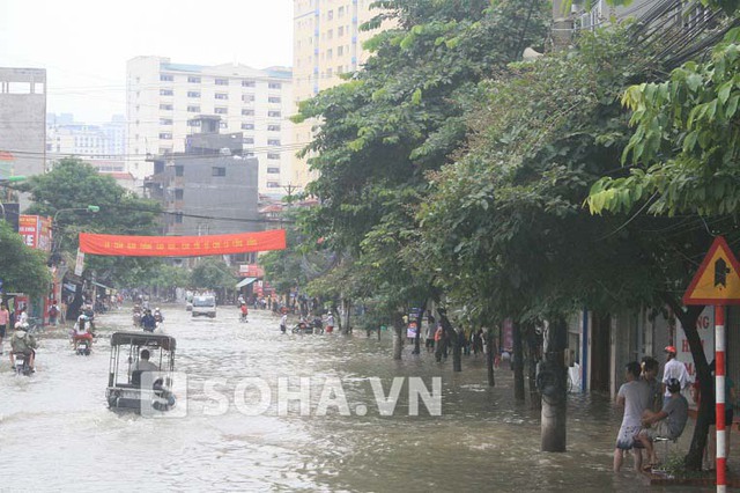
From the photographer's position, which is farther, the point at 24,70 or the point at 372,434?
the point at 24,70

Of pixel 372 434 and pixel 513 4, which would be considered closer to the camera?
pixel 372 434

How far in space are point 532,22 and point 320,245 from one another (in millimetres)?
8497

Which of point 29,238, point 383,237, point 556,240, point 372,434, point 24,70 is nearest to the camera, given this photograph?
point 556,240

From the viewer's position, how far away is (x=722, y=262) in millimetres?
8680

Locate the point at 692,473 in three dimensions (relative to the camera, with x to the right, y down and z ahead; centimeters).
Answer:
(402, 284, 1274)

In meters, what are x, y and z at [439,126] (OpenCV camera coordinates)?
(1.58, -2.70, 23.03)

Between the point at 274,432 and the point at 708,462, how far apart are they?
7.13m

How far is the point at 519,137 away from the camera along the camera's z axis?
1373 cm

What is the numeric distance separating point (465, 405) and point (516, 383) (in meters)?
1.41

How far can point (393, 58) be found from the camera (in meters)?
25.6

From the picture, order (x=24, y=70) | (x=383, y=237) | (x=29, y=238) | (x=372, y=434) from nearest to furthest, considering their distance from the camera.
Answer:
(x=372, y=434) → (x=383, y=237) → (x=29, y=238) → (x=24, y=70)

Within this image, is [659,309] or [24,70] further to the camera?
[24,70]

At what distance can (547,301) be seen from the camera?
13.4 metres

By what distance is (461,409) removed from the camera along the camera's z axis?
21.6 m

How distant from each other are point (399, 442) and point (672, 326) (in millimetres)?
7472

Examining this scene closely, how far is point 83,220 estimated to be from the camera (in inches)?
2447

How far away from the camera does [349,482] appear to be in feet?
43.0

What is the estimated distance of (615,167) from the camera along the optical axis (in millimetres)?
13156

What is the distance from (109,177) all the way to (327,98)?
41873 millimetres

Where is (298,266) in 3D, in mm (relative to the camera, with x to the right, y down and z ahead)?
(-5345, 1521, 76688)

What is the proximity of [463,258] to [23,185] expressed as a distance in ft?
172

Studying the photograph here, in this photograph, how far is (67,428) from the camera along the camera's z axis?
1733 centimetres
